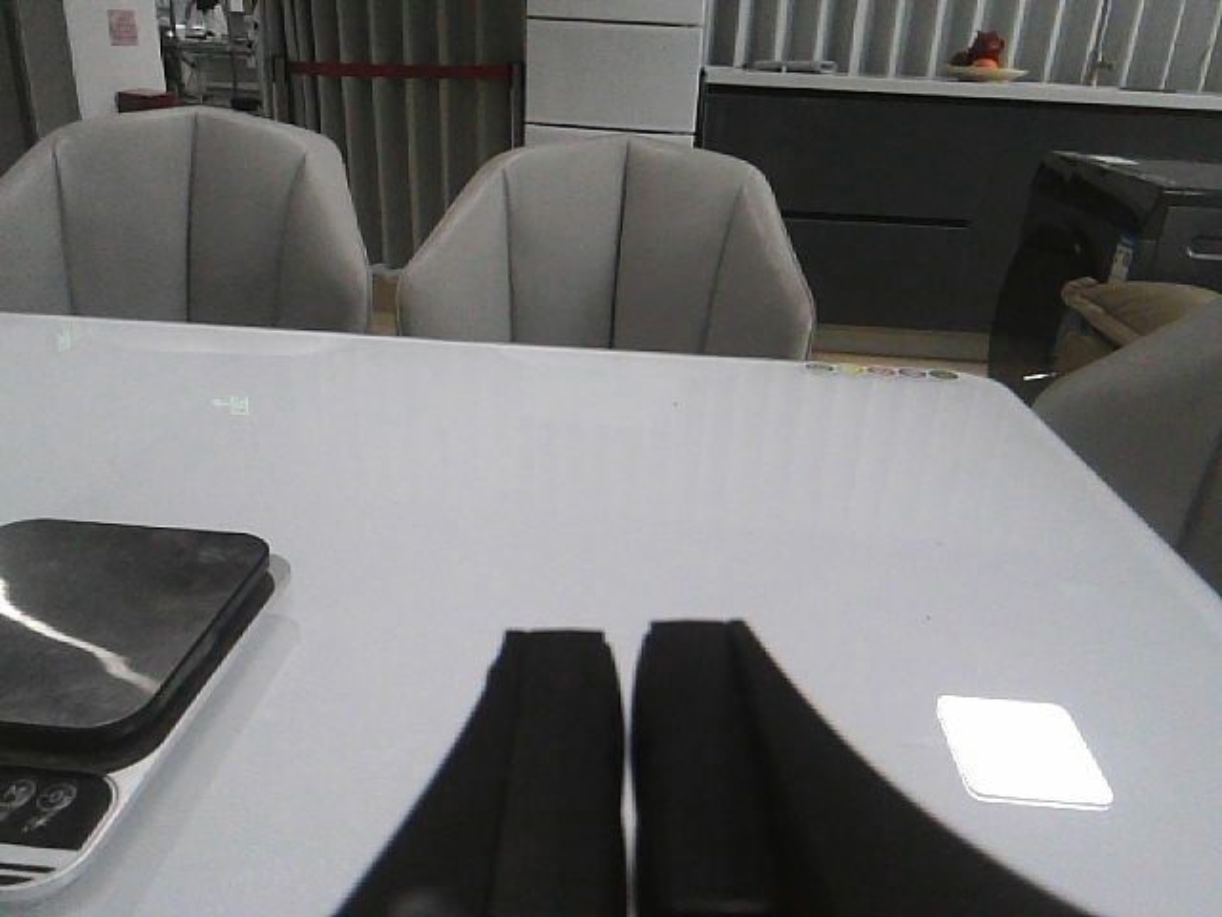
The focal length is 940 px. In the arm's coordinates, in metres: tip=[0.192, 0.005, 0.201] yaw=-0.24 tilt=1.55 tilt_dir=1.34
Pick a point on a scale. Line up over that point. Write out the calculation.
Scale: pixel (125, 619)
Going straight down, the gripper lands at: (629, 694)
Error right in the image ≈ -0.202 m
Error up in the image ≈ 0.235 m
Image right, in the arm's axes = (cos(yaw), sin(yaw)) = (cos(-0.24), sin(-0.24)) = (0.971, -0.238)
Image up, in the arm's axes = (-sin(yaw), cos(yaw)) = (0.238, 0.971)
Move = error right × image right + error up × image up = -0.202 × (0.971, -0.238) + 0.235 × (0.238, 0.971) = (-0.140, 0.276) m
Goal = tip + move = (0.192, 0.005) + (-0.140, 0.276) = (0.052, 0.281) m
Length of the move = √((-0.140)² + 0.276²) = 0.309 m
Lined up already (within 0.02 m)? 0.309 ≥ 0.02, so no
